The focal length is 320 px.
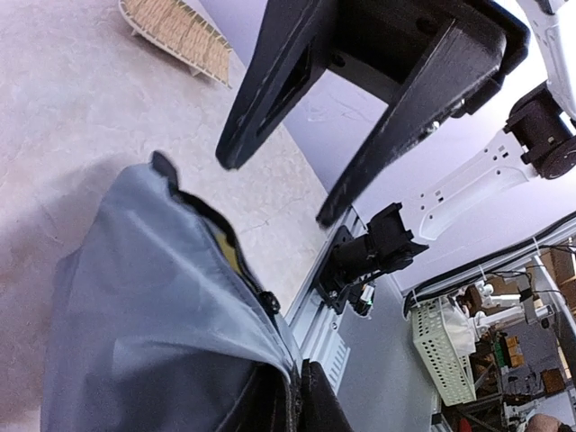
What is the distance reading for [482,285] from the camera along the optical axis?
1.042 metres

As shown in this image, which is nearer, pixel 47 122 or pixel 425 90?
pixel 425 90

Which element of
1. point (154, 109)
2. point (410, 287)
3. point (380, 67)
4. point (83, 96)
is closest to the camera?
point (380, 67)

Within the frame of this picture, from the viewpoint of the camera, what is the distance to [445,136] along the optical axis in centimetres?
58.8

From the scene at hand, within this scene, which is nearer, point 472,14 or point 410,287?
point 472,14

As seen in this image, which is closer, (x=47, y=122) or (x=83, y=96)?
(x=47, y=122)

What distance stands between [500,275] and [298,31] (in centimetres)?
74.0

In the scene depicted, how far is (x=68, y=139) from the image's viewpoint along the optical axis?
0.224m

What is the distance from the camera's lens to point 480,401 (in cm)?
252.6

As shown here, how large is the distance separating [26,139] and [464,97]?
284 millimetres

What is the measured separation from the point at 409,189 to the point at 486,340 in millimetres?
3789

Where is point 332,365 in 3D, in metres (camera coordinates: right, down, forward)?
(0.057, 0.196, 0.386)

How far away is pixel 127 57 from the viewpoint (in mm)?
321

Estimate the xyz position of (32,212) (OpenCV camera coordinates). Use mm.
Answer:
(-185, -3, 178)

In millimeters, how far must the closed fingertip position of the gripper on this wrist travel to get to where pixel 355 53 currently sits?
124

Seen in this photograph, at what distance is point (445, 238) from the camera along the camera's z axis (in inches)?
25.99

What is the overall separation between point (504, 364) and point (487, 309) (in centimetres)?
278.1

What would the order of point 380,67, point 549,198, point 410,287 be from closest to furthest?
point 380,67
point 549,198
point 410,287

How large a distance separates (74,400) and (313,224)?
17.20 inches

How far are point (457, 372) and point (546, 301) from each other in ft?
0.991

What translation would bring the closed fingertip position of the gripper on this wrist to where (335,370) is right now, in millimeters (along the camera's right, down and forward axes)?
(60, 154, 294)

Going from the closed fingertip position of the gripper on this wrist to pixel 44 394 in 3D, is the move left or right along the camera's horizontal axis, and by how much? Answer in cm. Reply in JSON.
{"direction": "left", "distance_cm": 15.1}

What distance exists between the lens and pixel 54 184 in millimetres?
200

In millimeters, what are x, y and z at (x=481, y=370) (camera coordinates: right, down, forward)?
(2376, 1901, 3121)

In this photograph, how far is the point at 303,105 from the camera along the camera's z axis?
2.159 feet

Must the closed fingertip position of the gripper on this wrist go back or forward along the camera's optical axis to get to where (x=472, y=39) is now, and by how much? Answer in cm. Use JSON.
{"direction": "back", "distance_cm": 2.1}

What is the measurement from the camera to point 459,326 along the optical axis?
29.09 inches
